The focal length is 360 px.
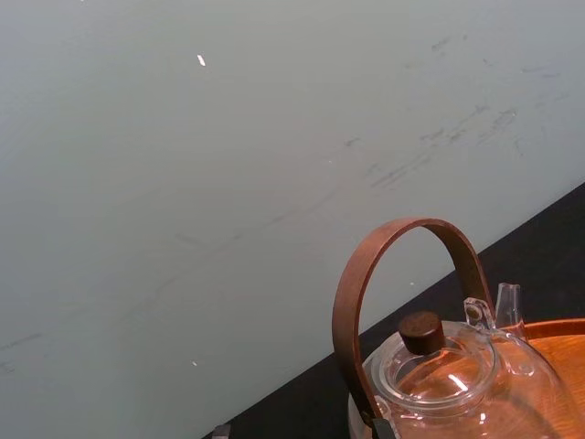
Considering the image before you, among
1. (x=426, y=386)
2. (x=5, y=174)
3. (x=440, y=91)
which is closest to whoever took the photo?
(x=426, y=386)

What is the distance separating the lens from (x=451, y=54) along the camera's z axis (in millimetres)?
428

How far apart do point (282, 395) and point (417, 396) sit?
28.3cm

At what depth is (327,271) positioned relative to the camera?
1.419 feet

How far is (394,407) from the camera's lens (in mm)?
181

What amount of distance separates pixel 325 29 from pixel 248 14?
83 millimetres

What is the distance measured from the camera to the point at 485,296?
21.5 centimetres

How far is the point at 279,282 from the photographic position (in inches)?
16.53

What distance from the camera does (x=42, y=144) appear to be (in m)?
0.340

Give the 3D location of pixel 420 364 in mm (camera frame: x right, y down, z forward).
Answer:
(65, 75, 188)

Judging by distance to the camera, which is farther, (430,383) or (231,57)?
(231,57)

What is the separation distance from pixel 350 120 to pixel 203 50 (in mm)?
171

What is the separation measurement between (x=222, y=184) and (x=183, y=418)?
28.0 centimetres

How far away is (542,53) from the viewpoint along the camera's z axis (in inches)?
18.23

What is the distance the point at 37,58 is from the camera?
1.073 feet

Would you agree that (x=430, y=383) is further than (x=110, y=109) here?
No

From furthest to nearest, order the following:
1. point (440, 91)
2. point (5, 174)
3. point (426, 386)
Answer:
point (440, 91) → point (5, 174) → point (426, 386)

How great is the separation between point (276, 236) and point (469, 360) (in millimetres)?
257

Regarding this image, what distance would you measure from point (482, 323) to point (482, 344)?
2.7cm

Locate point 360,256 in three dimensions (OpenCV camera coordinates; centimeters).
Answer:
(3.2, 1.8, 18.1)

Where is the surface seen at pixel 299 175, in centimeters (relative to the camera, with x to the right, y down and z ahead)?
(0.4, -5.0, 40.5)

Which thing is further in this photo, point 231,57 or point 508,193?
point 508,193

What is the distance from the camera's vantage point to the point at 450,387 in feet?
0.580
